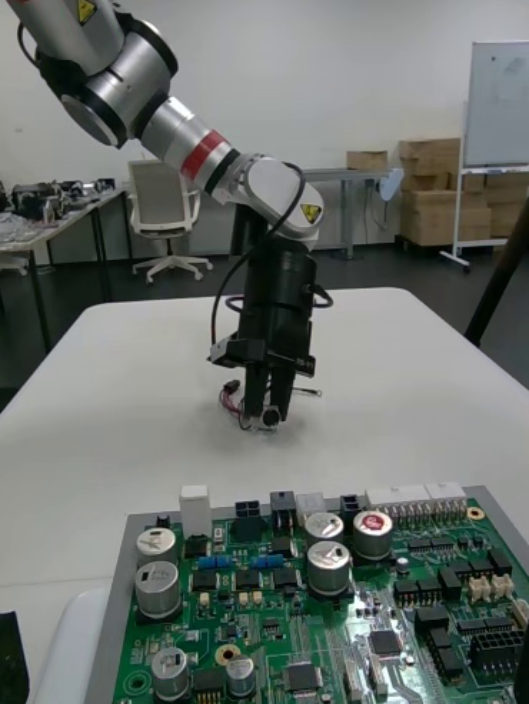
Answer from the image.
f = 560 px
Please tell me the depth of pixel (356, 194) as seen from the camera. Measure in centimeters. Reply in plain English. Looking through the camera, pixel (356, 194) is about 530.0 cm away.
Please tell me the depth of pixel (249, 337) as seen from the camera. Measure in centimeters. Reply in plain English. Looking through the camera, pixel (249, 337) is about 66.4 cm away.
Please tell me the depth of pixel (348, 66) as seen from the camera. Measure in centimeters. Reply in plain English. Looking through the camera, pixel (348, 66) is about 486.4 cm away.
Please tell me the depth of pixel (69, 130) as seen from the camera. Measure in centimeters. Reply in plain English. Looking through the camera, pixel (69, 130) is about 486.7 cm away.
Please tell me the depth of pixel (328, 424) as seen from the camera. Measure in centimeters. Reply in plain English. Looking through the camera, pixel (328, 424) is about 68.7 cm away.
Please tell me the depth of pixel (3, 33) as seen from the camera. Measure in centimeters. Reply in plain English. Looking through the camera, pixel (3, 33) is about 461.6 cm away.
